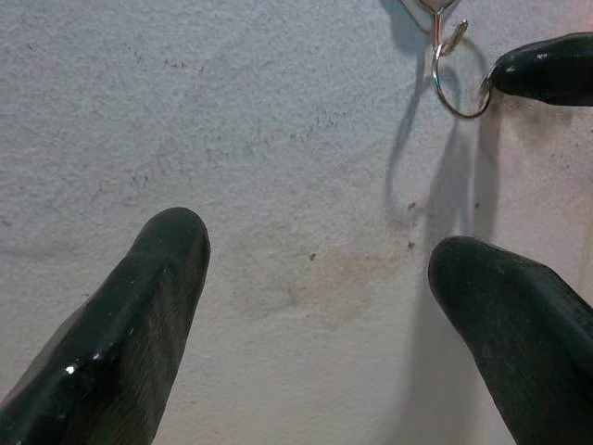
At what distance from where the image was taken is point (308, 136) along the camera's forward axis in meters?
0.179

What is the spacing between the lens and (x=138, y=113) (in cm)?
14.8

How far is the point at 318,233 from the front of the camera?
20.3 centimetres

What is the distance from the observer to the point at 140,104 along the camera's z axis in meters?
0.147

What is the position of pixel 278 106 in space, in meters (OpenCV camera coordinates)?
(-0.008, -0.050, 0.168)

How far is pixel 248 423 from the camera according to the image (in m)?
0.238

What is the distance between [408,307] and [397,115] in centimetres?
12.8

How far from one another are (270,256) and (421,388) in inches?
7.17

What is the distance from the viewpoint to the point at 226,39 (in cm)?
15.0

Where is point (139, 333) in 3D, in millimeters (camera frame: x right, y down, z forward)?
(-25, 18, 61)

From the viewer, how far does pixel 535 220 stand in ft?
0.868

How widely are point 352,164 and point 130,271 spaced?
0.142 meters

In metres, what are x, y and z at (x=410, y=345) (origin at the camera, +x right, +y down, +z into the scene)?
(0.080, 0.089, 0.268)

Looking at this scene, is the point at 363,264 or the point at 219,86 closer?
the point at 219,86

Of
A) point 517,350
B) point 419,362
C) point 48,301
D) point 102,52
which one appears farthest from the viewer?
point 419,362

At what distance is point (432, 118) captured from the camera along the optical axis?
0.200 m

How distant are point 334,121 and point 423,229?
92 mm

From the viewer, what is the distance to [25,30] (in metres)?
0.127

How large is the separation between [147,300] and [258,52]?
12.3cm

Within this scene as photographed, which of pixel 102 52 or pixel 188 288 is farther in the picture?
pixel 102 52

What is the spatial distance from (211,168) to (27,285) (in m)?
0.090

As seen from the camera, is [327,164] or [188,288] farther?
[327,164]

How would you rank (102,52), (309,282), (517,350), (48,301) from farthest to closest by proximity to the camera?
(309,282)
(48,301)
(102,52)
(517,350)
